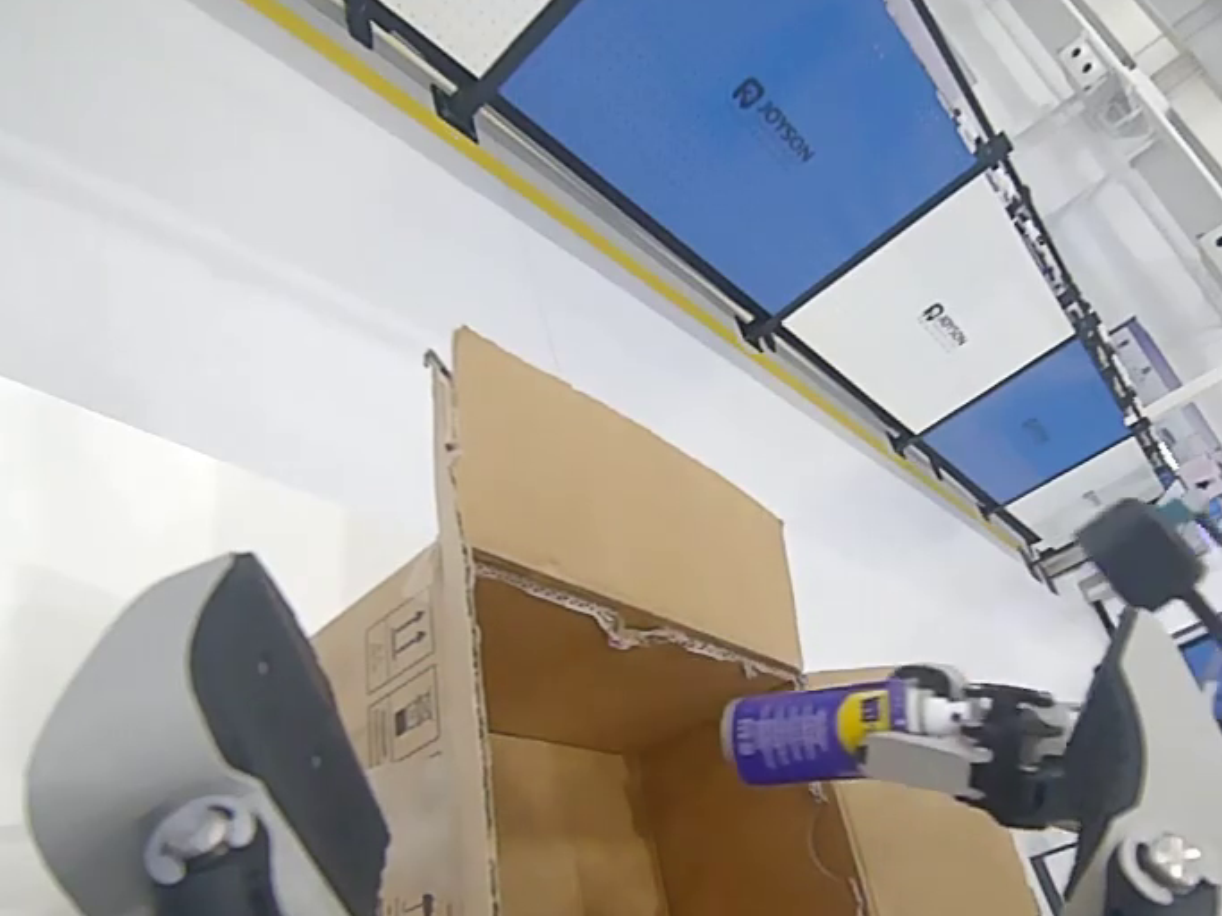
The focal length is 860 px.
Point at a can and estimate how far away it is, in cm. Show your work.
Position in the image: (779, 736)
Edges: (812, 689), (822, 779)
Span in the image = sqrt((822 - 812)^2 + (779 - 689)^2) = 91 px
Actual span ≈ 4.3 cm
Depth = focal length * actual span / span in the image = 860 * 4.3 / 91 = 40.6 cm
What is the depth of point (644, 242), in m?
2.938
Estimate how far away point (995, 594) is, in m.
4.571
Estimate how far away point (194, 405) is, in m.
1.259
